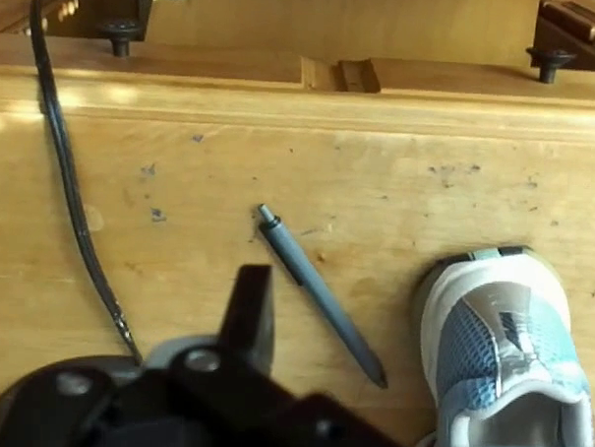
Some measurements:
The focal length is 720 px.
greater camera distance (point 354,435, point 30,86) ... point 30,86
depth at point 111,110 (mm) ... 366
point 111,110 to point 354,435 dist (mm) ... 305
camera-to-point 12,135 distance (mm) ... 369
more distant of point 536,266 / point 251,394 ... point 536,266
